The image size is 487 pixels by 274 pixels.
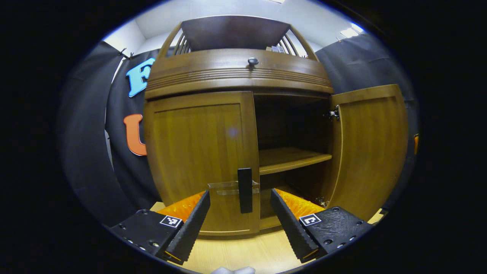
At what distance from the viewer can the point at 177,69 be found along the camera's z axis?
230 mm

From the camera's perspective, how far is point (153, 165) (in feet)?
0.785

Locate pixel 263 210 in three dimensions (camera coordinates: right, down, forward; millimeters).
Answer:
(95, 363, 452)

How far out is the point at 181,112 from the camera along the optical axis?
0.796ft

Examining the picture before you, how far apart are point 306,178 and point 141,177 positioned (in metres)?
0.959

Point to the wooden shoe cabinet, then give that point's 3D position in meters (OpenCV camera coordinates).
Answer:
[236,76], at (-0.013, -0.167, 0.251)

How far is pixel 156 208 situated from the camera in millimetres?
476

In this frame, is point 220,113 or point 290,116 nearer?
point 220,113

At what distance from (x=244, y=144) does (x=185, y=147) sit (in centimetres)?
13.2

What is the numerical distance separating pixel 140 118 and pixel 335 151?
0.985 meters

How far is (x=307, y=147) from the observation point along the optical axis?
47.3 cm

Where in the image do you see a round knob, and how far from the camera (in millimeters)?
(252,60), 238 millimeters

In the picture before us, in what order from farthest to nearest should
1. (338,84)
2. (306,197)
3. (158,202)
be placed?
(338,84) → (158,202) → (306,197)

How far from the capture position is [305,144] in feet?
1.594

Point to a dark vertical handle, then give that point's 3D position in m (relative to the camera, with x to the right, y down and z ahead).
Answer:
(244,190), at (0.008, 0.132, 0.253)

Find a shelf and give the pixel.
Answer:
(289, 157)

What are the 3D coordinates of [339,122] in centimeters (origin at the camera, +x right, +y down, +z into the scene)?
(29.7, -5.5, 27.9)

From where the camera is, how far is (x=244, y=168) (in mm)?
254

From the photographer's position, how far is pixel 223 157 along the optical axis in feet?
0.873

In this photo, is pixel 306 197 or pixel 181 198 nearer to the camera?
pixel 181 198

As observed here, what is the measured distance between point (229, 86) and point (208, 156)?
0.606 feet
